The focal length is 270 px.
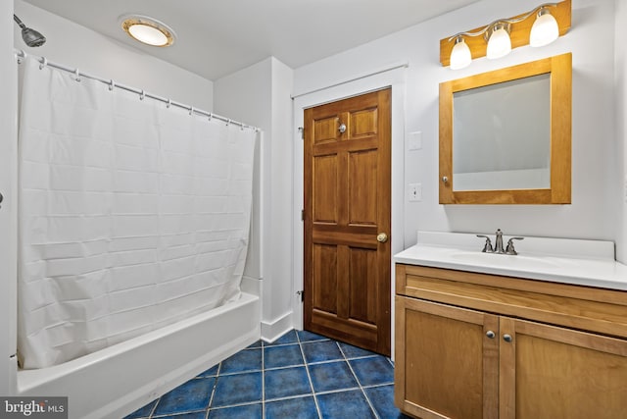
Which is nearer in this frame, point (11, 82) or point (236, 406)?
point (11, 82)

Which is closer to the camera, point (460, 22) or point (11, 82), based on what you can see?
point (11, 82)

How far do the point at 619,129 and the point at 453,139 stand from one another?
676mm

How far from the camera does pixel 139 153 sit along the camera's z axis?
1538 mm

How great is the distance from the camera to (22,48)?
163 centimetres

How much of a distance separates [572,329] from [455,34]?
1642mm

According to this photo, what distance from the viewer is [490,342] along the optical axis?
1.11 metres

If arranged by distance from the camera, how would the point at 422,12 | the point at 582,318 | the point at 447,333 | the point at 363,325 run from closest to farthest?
1. the point at 582,318
2. the point at 447,333
3. the point at 422,12
4. the point at 363,325

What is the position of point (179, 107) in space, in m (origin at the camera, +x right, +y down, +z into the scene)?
(-0.87, -0.66, 1.77)

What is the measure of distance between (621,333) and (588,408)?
296mm

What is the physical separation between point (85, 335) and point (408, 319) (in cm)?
158

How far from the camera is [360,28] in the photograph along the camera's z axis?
1.86 metres

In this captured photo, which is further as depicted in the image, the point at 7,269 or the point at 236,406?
the point at 236,406

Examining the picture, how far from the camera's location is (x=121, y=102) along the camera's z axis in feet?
4.79

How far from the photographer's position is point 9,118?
3.44 feet

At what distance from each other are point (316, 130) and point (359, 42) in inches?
27.5

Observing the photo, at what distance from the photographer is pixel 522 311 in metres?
1.06

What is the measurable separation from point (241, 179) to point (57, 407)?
5.08 feet

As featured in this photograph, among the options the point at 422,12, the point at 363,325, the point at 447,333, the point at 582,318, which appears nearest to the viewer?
the point at 582,318

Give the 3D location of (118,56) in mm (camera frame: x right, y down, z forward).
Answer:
(-1448, -1132, 2021)

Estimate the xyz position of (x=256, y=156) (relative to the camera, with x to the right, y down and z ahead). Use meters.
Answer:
(-0.48, -0.44, 2.27)

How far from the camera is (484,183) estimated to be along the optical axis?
153cm

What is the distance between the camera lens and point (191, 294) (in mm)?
1822
